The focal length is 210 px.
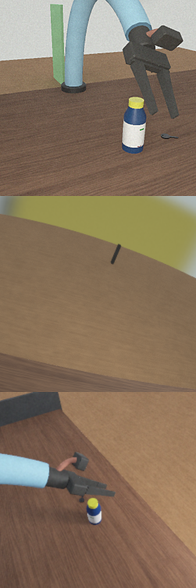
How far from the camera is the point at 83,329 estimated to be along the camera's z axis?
161.4cm

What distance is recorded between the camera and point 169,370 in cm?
155.6

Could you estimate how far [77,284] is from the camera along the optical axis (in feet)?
7.319

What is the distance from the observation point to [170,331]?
6.931 ft

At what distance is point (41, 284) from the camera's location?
1978mm

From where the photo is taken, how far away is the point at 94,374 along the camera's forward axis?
0.280 metres

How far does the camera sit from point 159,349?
1.758 meters

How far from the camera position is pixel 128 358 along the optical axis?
151.3 centimetres

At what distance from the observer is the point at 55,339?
1412 mm
